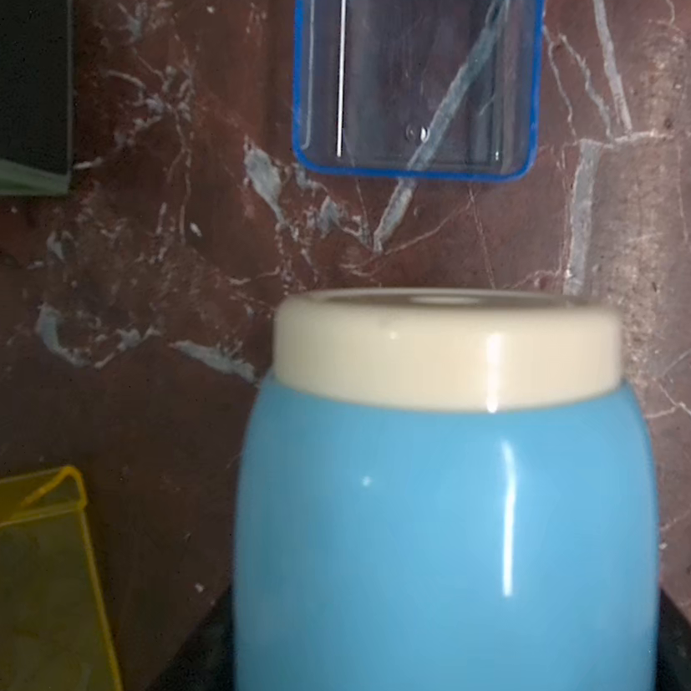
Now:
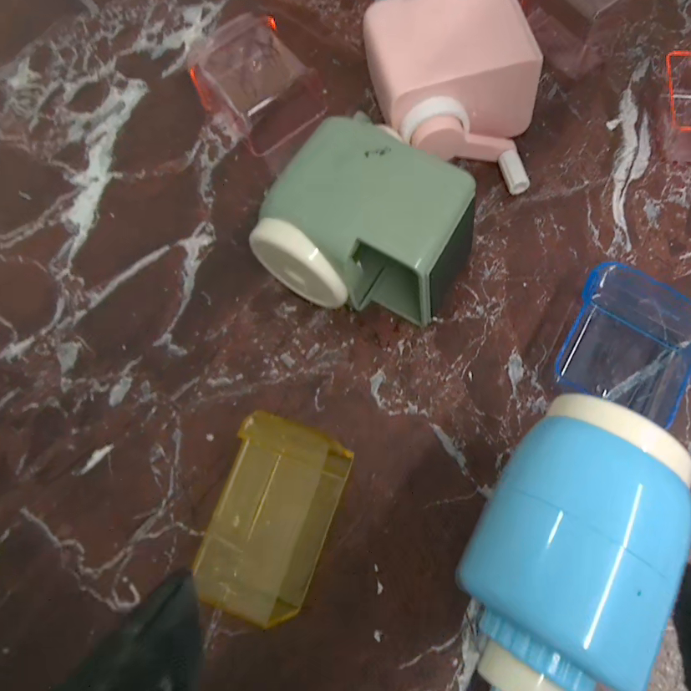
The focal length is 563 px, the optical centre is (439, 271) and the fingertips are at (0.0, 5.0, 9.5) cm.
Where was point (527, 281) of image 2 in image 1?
[212, 0]
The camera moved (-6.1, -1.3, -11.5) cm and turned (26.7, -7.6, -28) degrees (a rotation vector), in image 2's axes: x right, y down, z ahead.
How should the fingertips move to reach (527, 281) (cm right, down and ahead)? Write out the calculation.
Same point in image 1: (212, 0)
Lens distortion: small
With the camera's turn undone = (212, 0) rotated by (-26.7, 7.6, 28) degrees = (387, 230)
Shift in x = 387 - 527 = -140 px
Pixels from centre = 387 - 439 = -52 px
Depth = (focal length * move right - pixels from centre * move ahead) / shift = (563 * (-6.1) - (-52) * (-11.5)) / (-140) = (-3434.3 - 598) / (-140) = -4032.3 / (-140) = 28.8 cm
Right of the camera = (x - centre x) * depth / focal length = (527 - 439) * 28.8 / 563 = 4.5 cm
Down from the camera = (y - centre y) * depth / focal length = (281 - 271) * 28.8 / 563 = 0.5 cm
Offset = (right, down, depth) - fingertips = (4.5, 0.5, 28.8) - (0.0, 5.0, 9.5) = (4.5, -4.5, 19.3) cm
If I closed now, would that point be between the fingertips? no
